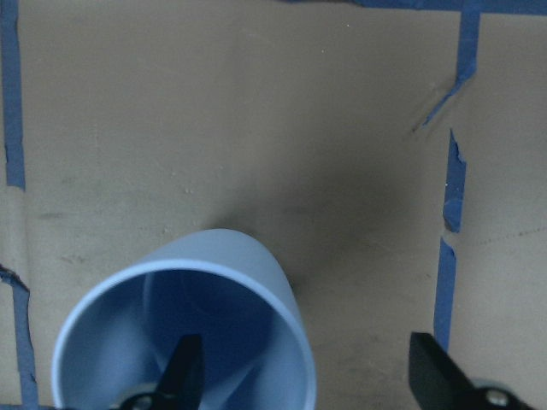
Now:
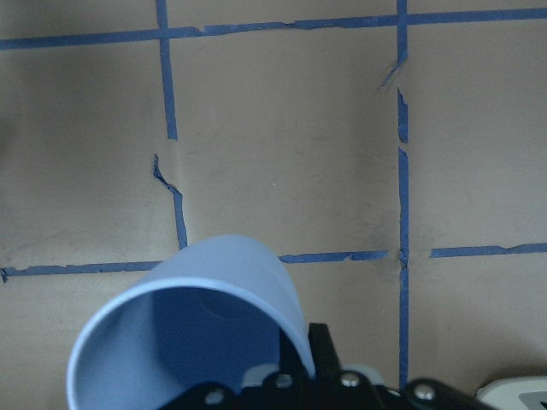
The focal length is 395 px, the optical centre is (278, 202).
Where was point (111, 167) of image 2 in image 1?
out of view
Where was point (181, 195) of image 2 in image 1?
[27, 291]
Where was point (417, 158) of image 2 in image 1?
[473, 262]
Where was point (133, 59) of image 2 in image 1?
out of view
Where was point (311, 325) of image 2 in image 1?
on the gripper
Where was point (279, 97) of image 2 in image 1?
[225, 127]
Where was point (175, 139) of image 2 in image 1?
[20, 187]
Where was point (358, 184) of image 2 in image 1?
[360, 299]
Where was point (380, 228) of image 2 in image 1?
[393, 380]
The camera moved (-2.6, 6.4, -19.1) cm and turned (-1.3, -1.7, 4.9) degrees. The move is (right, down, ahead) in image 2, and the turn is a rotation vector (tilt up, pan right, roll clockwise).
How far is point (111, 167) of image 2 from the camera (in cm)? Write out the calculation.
In image 1: out of view, so can't triangulate
Estimated depth ≈ 41.3 cm
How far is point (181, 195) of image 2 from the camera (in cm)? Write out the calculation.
In image 1: (27, 291)
Lens distortion: small
Corrected for the turn = (27, 291) rotated by (1.3, 1.7, -4.9) degrees = (52, 300)
Shift in x = 52 − 181 = -129 px
Pixels from centre = 52 − 278 = -226 px
Depth = (focal length × move right − pixels from centre × move ahead) / shift = (395 × (-2.6) − (-226) × (-19.1)) / (-129) = (-1027 − 4316.6) / (-129) = -5343.6 / (-129) = 41.4 cm
